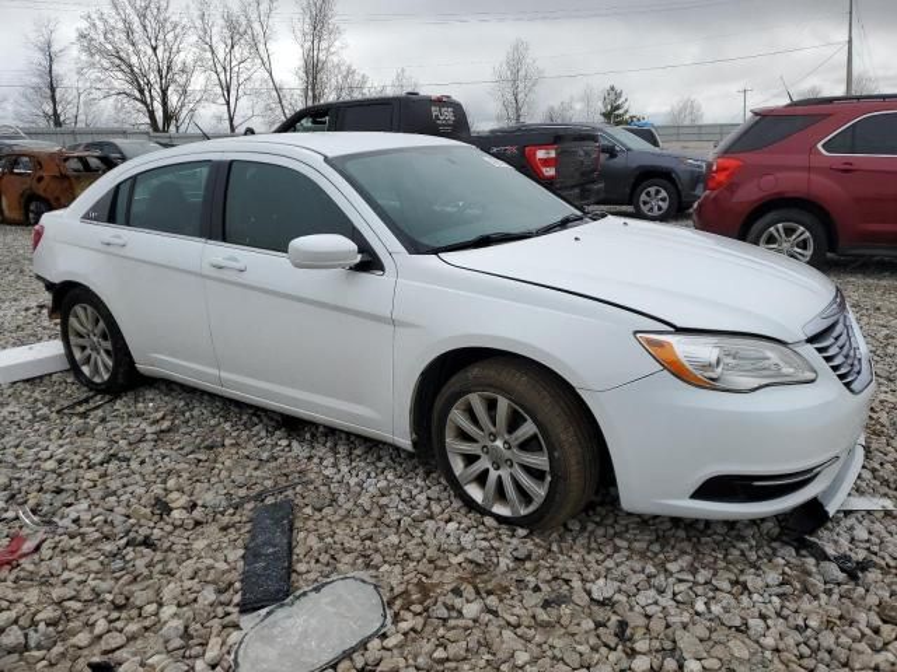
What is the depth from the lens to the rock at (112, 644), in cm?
250.6
